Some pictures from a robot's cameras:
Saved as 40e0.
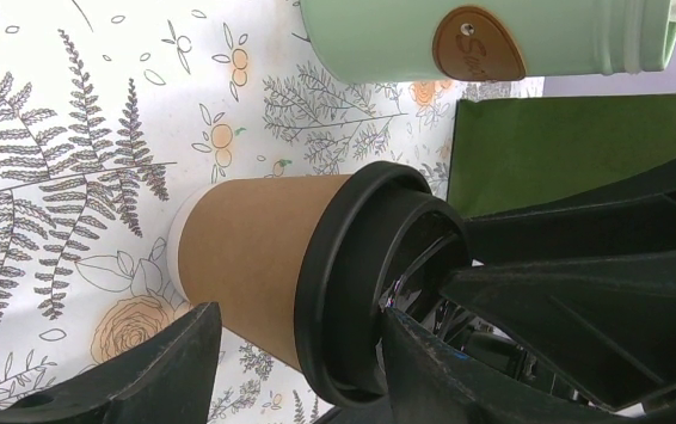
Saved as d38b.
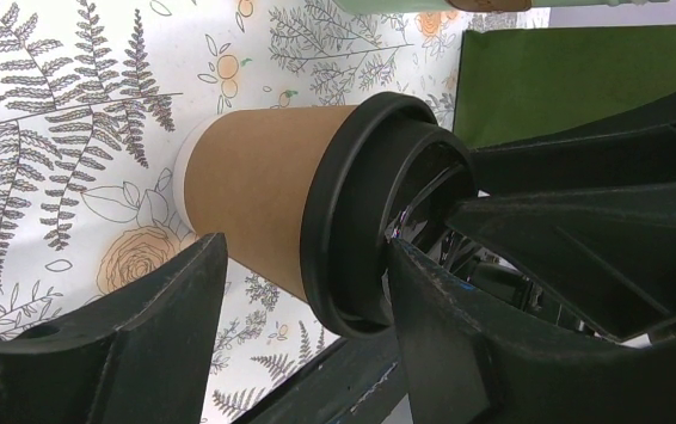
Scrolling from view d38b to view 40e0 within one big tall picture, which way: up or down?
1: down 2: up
2
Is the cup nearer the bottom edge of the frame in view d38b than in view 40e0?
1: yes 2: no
2
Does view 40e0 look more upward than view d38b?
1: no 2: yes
2
